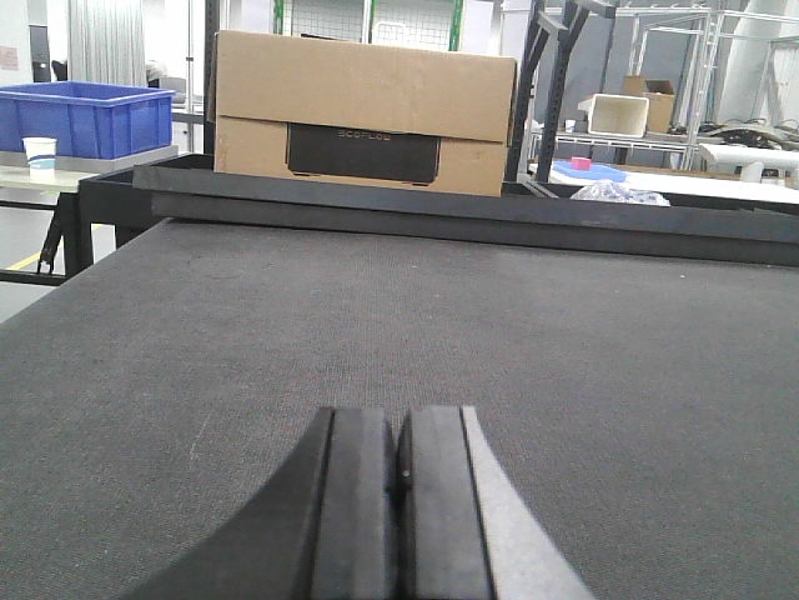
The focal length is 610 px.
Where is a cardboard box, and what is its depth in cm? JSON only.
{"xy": [362, 111], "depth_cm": 94.8}
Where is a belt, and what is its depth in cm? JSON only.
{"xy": [376, 313], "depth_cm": 65.9}
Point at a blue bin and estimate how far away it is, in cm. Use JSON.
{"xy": [86, 120], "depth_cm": 148.1}
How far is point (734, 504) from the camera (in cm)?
39.1
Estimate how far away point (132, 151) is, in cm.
161.9
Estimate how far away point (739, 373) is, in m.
0.587
